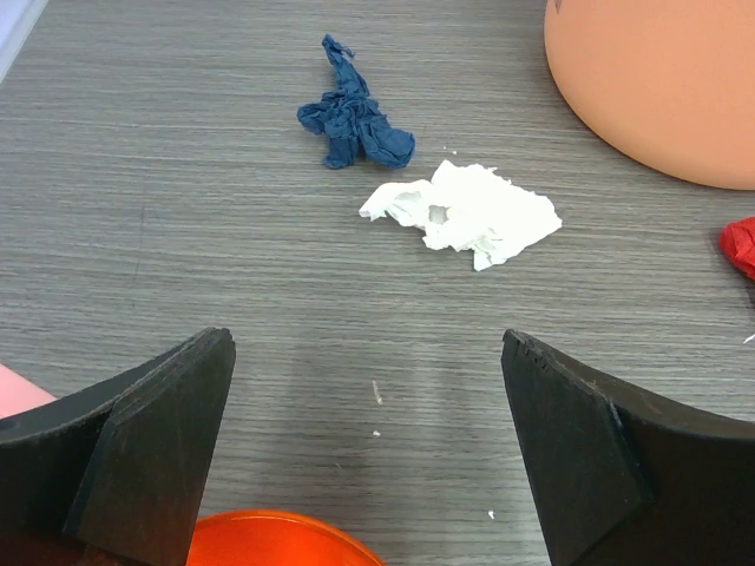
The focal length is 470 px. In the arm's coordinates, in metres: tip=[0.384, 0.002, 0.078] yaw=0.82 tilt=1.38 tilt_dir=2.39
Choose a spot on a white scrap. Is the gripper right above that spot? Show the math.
White scrap: pixel (466, 215)
Where the gripper would land: (370, 395)
Offset right in the picture ≈ 0.046 m
Offset up in the picture ≈ 0.080 m
Picture right, in the arm's axes = (cos(yaw), sin(yaw)) = (cos(0.82), sin(0.82)) = (0.682, 0.731)
Picture up, in the arm's axes = (-sin(yaw), cos(yaw)) = (-0.731, 0.682)
Move = offset right × picture right + offset up × picture up = 0.046 × (0.682, 0.731) + 0.080 × (-0.731, 0.682) = (-0.027, 0.088) m
New position = tip + move = (0.384, 0.002) + (-0.027, 0.088) = (0.357, 0.090) m
Distance to move = √((-0.027)² + 0.088²) = 0.092 m
Lined up (within 0.02 m)? 0.092 ≥ 0.02, so no
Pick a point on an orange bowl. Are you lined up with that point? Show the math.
Orange bowl: pixel (276, 540)
Where the gripper would land: (370, 395)
Offset right in the picture ≈ -0.027 m
Offset up in the picture ≈ -0.056 m
Picture right, in the arm's axes = (cos(yaw), sin(yaw)) = (cos(0.82), sin(0.82)) = (0.682, 0.731)
Picture up, in the arm's axes = (-sin(yaw), cos(yaw)) = (-0.731, 0.682)
Move = offset right × picture right + offset up × picture up = -0.027 × (0.682, 0.731) + (-0.056) × (-0.731, 0.682) = (0.023, -0.058) m
New position = tip + move = (0.384, 0.002) + (0.023, -0.058) = (0.407, -0.056) m
Distance to move = √(0.023² + (-0.058)²) = 0.062 m
Lined up (within 0.02 m)? 0.062 ≥ 0.02, so no
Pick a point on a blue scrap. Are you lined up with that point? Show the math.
Blue scrap: pixel (352, 124)
Where the gripper would land: (370, 395)
Offset right in the picture ≈ -0.009 m
Offset up in the picture ≈ 0.131 m
Picture right, in the arm's axes = (cos(yaw), sin(yaw)) = (cos(0.82), sin(0.82)) = (0.682, 0.731)
Picture up, in the arm's axes = (-sin(yaw), cos(yaw)) = (-0.731, 0.682)
Move = offset right × picture right + offset up × picture up = -0.009 × (0.682, 0.731) + 0.131 × (-0.731, 0.682) = (-0.102, 0.083) m
New position = tip + move = (0.384, 0.002) + (-0.102, 0.083) = (0.282, 0.085) m
Distance to move = √((-0.102)² + 0.083²) = 0.132 m
Lined up (within 0.02 m)? 0.132 ≥ 0.02, so no
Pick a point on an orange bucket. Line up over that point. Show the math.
Orange bucket: pixel (662, 83)
Where the gripper would land: (370, 395)
Offset right in the picture ≈ 0.136 m
Offset up in the picture ≈ 0.127 m
Picture right, in the arm's axes = (cos(yaw), sin(yaw)) = (cos(0.82), sin(0.82)) = (0.682, 0.731)
Picture up, in the arm's axes = (-sin(yaw), cos(yaw)) = (-0.731, 0.682)
Move = offset right × picture right + offset up × picture up = 0.136 × (0.682, 0.731) + 0.127 × (-0.731, 0.682) = (0.000, 0.186) m
New position = tip + move = (0.384, 0.002) + (0.000, 0.186) = (0.384, 0.188) m
Distance to move = √(0.000² + 0.186²) = 0.186 m
Lined up before the move (within 0.02 m)? 0.186 ≥ 0.02, so no
